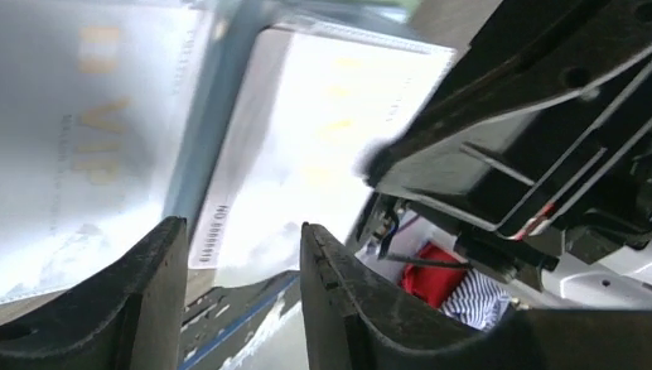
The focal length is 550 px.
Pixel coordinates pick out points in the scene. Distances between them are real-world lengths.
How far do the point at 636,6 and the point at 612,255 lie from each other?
0.20 m

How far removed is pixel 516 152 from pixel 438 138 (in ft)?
0.18

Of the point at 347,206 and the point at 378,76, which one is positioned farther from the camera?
the point at 347,206

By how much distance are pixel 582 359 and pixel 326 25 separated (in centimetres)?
11.9

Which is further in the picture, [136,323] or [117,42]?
[117,42]

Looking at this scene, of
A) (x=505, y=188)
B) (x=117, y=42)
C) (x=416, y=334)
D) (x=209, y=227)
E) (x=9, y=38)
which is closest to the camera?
(x=416, y=334)

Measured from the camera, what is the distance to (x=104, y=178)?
0.532 feet

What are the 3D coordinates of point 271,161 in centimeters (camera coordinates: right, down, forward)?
(-1.7, -0.7, 16.5)

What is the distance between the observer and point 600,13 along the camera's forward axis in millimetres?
201

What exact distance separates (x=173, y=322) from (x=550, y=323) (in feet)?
0.33

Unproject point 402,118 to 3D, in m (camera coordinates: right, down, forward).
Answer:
(0.023, -0.021, 0.170)

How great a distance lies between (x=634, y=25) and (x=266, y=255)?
14.8 centimetres

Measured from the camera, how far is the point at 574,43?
0.20 m

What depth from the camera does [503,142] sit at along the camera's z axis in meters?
0.21

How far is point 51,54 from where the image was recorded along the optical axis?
127mm

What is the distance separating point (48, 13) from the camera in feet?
0.40

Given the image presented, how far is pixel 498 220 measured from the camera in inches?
8.81

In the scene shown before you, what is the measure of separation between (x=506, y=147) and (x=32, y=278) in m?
0.18

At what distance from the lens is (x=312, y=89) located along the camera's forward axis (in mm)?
152

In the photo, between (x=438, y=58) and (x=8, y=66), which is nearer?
(x=8, y=66)

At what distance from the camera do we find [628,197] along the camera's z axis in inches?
12.32

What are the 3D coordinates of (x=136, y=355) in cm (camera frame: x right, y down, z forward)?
(-2.9, 2.6, 8.1)

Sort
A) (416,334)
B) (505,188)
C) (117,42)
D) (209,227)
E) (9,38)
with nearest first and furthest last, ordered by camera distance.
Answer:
(416,334), (9,38), (117,42), (209,227), (505,188)
